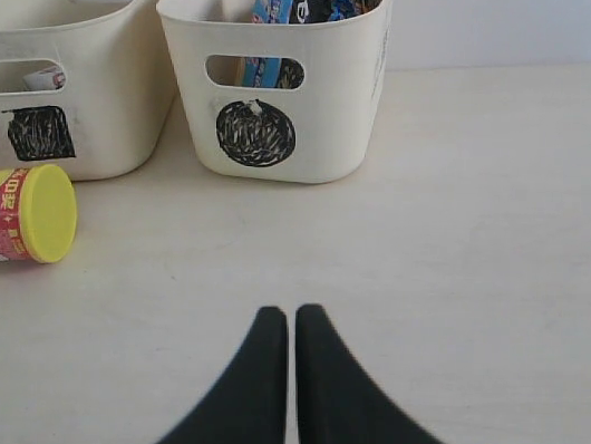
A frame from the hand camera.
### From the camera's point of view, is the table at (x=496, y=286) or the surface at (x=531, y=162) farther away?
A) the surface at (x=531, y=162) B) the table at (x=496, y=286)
A)

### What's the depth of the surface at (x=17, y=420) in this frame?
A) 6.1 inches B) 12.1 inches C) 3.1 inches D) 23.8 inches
B)

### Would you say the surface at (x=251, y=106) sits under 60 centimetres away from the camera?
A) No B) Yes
B)

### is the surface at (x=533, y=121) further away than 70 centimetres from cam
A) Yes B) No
B)

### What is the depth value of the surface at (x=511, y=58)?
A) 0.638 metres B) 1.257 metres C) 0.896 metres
A)

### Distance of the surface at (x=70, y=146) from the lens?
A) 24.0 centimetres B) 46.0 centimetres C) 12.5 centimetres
B)

